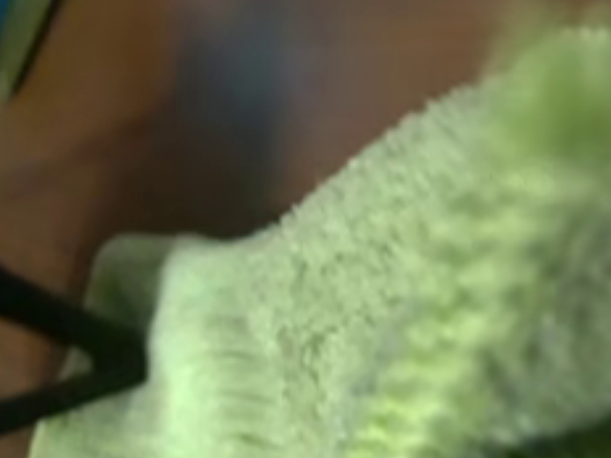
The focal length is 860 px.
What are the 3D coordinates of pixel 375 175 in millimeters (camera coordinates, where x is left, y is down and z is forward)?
(-19, -15, 231)

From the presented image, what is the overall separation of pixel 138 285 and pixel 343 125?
8.6 centimetres

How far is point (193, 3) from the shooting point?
0.351 metres

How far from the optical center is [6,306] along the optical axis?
0.248 meters

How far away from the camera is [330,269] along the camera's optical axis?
22.8 centimetres

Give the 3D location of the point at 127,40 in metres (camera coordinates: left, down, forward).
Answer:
(0.076, -0.082, 0.375)

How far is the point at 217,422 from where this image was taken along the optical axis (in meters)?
0.235

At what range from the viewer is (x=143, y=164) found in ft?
1.085

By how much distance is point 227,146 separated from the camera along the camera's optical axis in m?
0.300

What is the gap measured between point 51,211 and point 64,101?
2.31 inches

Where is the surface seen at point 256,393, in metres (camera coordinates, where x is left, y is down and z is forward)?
(0.012, 0.044, 0.230)

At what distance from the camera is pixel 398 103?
25.3 cm

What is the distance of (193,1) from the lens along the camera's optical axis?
1.154 ft

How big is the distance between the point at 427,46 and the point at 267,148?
6.5 centimetres

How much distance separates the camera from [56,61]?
0.411 meters
